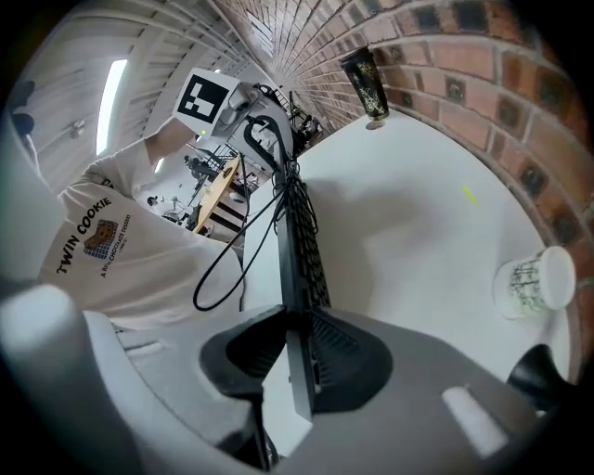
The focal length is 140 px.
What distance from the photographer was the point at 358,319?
7.1 centimetres

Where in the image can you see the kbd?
(302, 250)

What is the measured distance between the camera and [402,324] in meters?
0.138

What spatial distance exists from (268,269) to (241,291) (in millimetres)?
110

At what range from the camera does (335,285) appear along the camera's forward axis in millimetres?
217

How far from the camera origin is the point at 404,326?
0.444ft

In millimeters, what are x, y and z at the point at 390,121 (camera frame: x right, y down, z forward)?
(251, -308, 275)

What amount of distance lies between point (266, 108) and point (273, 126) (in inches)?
1.18

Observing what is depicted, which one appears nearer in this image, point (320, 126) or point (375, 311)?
point (375, 311)

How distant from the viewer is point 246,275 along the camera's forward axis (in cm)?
37.0

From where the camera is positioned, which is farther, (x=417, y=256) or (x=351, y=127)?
(x=351, y=127)

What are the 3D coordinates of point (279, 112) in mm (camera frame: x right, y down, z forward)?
(-26, -184, 169)

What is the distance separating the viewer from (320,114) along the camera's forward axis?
138.4cm

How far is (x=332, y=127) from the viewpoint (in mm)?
1290

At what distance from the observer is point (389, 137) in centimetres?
26.0

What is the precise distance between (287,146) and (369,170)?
17.9 cm

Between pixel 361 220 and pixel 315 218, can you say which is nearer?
pixel 361 220

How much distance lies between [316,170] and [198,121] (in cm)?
30.3

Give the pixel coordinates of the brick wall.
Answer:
[482,83]
